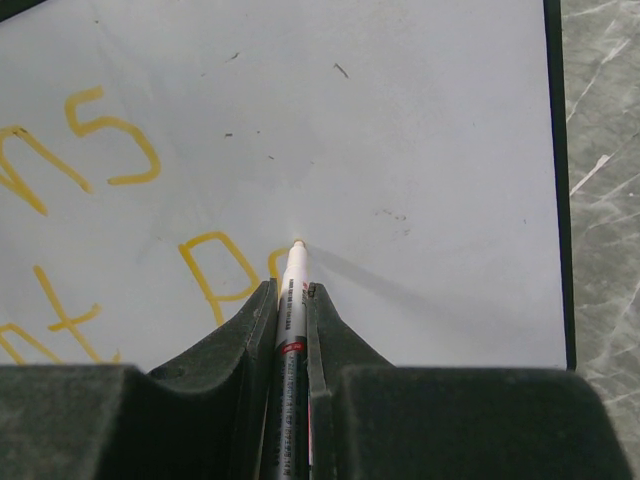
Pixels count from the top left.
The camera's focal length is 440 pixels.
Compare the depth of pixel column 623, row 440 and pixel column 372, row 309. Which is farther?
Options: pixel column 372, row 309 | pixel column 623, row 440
pixel column 623, row 440
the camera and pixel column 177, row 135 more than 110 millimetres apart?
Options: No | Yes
Yes
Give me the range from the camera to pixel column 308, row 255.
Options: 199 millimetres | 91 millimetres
199 millimetres
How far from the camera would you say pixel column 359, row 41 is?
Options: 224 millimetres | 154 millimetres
154 millimetres
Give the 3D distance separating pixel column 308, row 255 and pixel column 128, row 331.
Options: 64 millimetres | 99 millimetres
99 millimetres
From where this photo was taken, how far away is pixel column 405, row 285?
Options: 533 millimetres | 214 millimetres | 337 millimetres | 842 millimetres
214 millimetres
